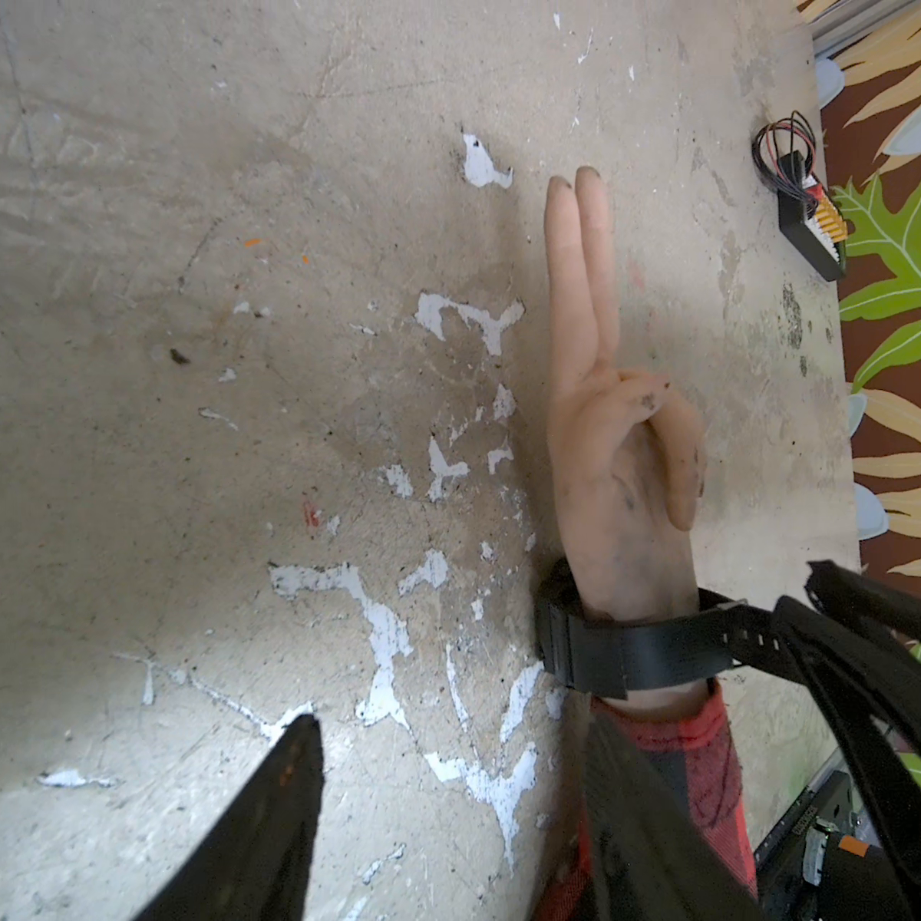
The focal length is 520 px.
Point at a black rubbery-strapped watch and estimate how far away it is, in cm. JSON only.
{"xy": [605, 657], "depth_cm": 18.9}
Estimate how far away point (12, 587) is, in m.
0.119
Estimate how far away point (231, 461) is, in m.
0.152
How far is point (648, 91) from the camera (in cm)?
33.0
